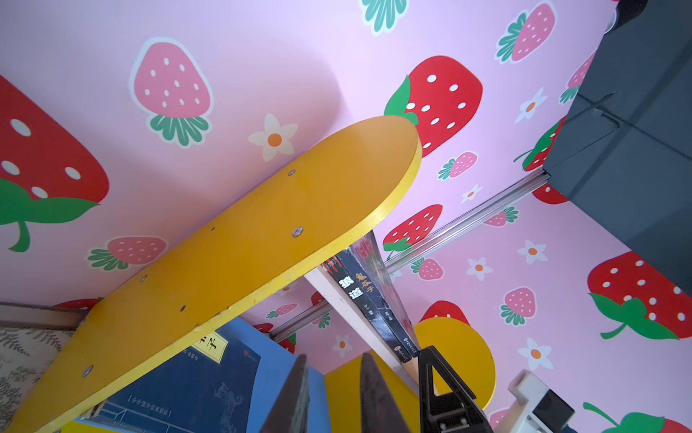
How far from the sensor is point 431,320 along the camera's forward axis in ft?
2.015

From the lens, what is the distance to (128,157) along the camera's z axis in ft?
0.880

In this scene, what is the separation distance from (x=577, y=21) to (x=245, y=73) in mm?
491

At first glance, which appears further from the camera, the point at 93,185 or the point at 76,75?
the point at 93,185

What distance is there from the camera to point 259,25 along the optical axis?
0.230 metres

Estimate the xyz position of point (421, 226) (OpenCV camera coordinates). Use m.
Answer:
(0.241, -0.002, 0.679)

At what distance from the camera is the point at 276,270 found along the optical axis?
0.629ft

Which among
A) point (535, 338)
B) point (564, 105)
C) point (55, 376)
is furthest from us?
point (535, 338)

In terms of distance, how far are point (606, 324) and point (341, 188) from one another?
70.1cm

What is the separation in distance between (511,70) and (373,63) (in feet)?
0.838

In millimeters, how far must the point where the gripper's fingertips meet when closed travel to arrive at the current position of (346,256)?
105

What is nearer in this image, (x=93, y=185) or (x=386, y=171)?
(x=386, y=171)

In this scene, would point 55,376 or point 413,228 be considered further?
point 413,228

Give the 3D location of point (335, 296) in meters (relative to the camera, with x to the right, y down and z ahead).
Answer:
(-0.001, 0.055, 0.209)

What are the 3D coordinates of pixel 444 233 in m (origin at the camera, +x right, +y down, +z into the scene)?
(0.328, 0.018, 0.728)

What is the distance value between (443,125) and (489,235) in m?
0.421

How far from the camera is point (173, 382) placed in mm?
284

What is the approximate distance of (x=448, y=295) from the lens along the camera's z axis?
0.679m

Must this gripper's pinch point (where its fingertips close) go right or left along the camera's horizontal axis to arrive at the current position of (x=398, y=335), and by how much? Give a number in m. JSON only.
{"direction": "right", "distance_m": 0.071}

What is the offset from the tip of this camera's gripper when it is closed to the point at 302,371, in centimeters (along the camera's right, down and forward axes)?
(-1.1, -0.5, -1.2)

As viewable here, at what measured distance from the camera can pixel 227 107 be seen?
270mm

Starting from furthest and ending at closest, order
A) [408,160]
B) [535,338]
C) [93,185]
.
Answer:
[535,338] > [93,185] > [408,160]

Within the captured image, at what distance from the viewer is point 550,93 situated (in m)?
0.462

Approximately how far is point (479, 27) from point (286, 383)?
426 mm

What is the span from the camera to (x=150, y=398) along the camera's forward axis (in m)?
0.259

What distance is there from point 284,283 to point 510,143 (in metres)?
0.592

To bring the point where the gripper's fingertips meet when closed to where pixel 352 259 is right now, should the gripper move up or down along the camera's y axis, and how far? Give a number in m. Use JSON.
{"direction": "up", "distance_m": 0.027}
